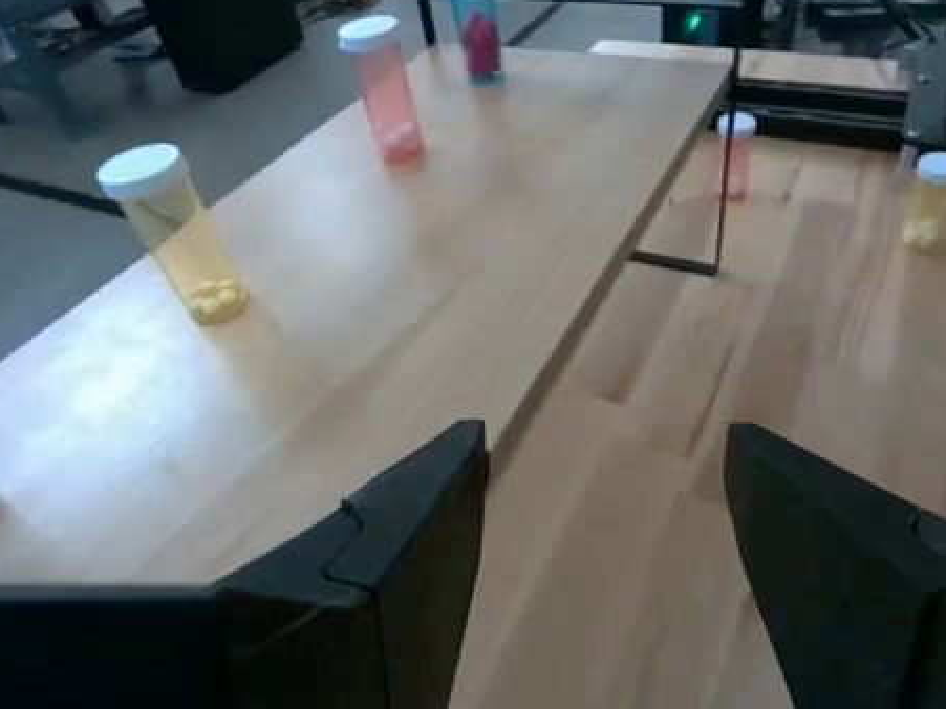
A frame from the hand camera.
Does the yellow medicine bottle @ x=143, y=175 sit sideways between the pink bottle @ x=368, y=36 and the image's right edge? no
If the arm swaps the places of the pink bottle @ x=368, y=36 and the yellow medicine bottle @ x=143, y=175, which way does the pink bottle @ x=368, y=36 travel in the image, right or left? left
